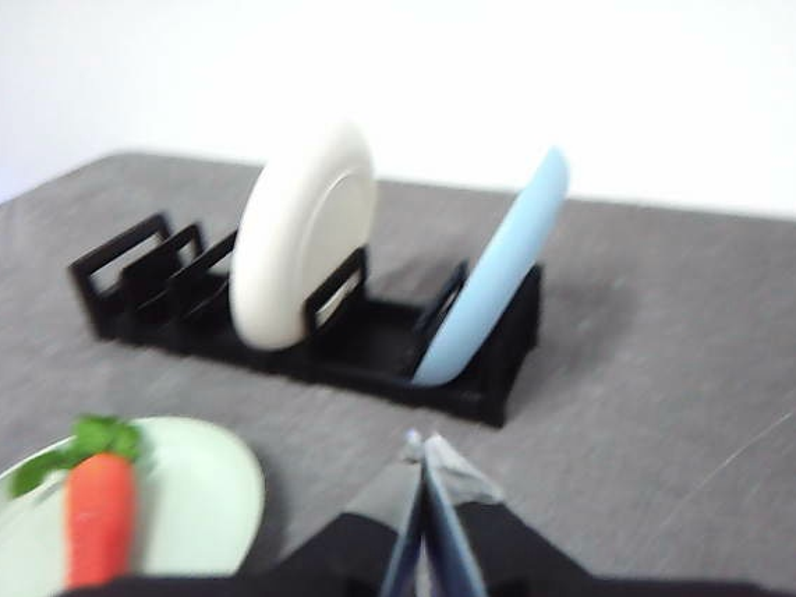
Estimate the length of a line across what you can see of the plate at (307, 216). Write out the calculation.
Actual span ≈ 17.0 cm
Opposite edges: (236, 325), (361, 135)
Apparent span = sqrt((361 - 236)^2 + (325 - 135)^2) = 227 px
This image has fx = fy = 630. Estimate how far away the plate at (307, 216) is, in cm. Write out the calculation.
Distance from the camera = focal length * actual span / apparent span = 630 * 17.0 / 227 = 47.2 cm
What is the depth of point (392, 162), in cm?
86.7
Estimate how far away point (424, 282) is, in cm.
65.1
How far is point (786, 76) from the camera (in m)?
0.645
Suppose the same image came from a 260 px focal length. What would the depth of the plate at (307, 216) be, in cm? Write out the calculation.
Distance from the camera = focal length * actual span / apparent span = 260 * 17.0 / 227 = 19.5 cm
